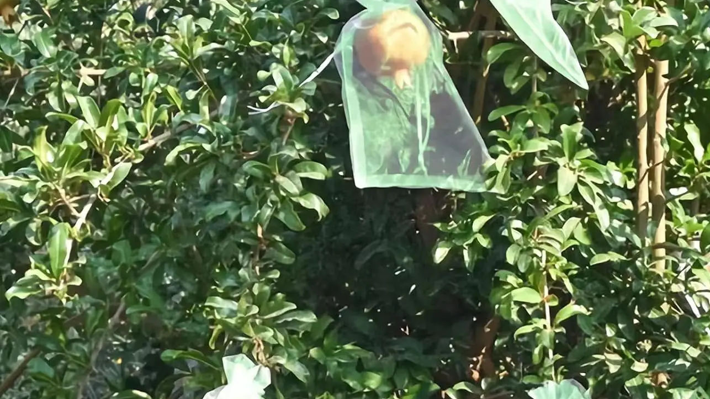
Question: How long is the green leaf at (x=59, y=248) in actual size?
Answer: About 0.06 metres.

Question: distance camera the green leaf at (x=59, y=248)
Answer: About 1.59 metres.

